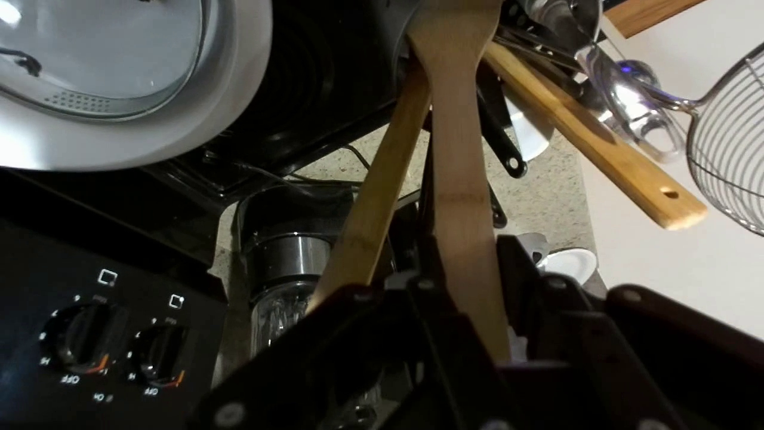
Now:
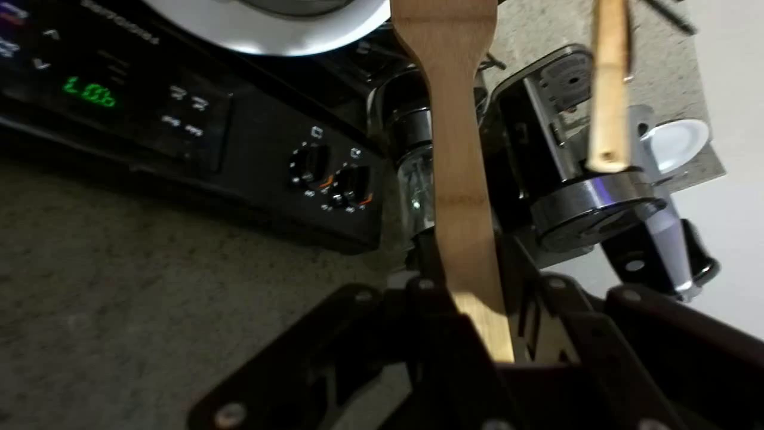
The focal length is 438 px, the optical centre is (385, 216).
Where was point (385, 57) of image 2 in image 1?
[244, 170]
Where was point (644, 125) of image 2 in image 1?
[538, 254]
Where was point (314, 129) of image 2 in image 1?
[104, 272]
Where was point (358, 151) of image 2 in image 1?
[181, 299]
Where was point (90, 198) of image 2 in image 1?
out of view
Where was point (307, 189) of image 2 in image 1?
[65, 374]
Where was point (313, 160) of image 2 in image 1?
[83, 329]
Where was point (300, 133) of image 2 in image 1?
[73, 283]
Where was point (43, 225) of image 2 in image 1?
out of view
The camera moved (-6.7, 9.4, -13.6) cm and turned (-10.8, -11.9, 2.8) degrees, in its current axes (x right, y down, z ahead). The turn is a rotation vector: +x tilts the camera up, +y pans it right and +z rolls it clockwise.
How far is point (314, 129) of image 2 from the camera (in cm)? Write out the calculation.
Same point in image 1: (104, 272)
Lens distortion: small
With the camera's turn undone = (104, 272) rotated by (10.8, 11.9, -2.8) degrees = (221, 198)
Disparity in x = 221 - 314 = -93 px
Pixels from centre = 221 - 385 = -164 px
Depth = (focal length * move right - pixels from centre * move ahead) / disparity = (438 * (-6.7) - (-164) * (-13.6)) / (-93) = (-2934.6 - 2230.4) / (-93) = -5165 / (-93) = 55.5 cm
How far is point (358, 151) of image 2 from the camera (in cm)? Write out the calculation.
Same point in image 1: (181, 299)
Lens distortion: small
With the camera's turn undone = (181, 299) rotated by (10.8, 11.9, -2.8) degrees = (288, 219)
Disparity in x = 288 - 358 = -70 px
Pixels from centre = 288 - 385 = -97 px
Depth = (focal length * move right - pixels from centre * move ahead) / disparity = (438 * (-6.7) - (-97) * (-13.6)) / (-70) = (-2934.6 - 1319.2) / (-70) = -4253.8 / (-70) = 60.8 cm
